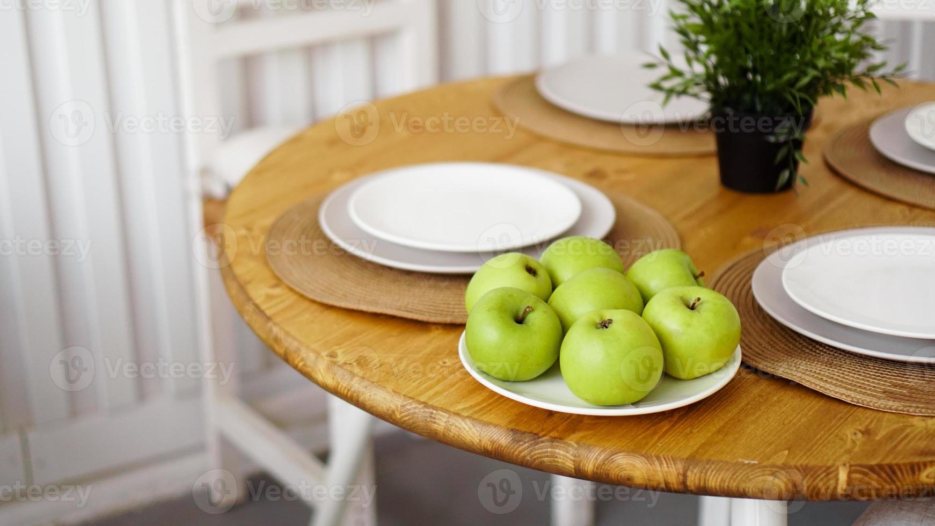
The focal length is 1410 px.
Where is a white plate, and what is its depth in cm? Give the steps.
Pixel: (450, 262)
Opposite edges: (332, 239), (615, 219)
Size in pixels = √((615 − 332)² + (239 − 219)²) = 284 px
Physical size ≈ 26.2 cm
Distance = focal length × physical size / size in pixels = 1410 × 26.2 / 284 = 130.1 cm
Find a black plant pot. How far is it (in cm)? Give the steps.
Pixel: (755, 148)
Opposite edges: (717, 153), (801, 143)
Size in pixels = √((801 − 717)² + (153 − 143)²) = 85 px
Physical size ≈ 8.5 cm
Distance = focal length × physical size / size in pixels = 1410 × 8.5 / 85 = 141.0 cm
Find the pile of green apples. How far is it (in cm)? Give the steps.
Pixel: (598, 320)
Opposite edges: (468, 311), (739, 328)
Size in pixels = √((739 − 468)² + (328 − 311)²) = 272 px
Physical size ≈ 20.6 cm
Distance = focal length × physical size / size in pixels = 1410 × 20.6 / 272 = 106.8 cm
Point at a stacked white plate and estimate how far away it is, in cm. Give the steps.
Pixel: (459, 213)
Opposite edges: (319, 221), (613, 207)
Size in pixels = √((613 − 319)² + (221 − 207)²) = 294 px
Physical size ≈ 28.2 cm
Distance = focal length × physical size / size in pixels = 1410 × 28.2 / 294 = 135.2 cm
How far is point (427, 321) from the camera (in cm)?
118.8
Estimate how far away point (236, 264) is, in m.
1.30
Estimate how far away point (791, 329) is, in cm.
116.3
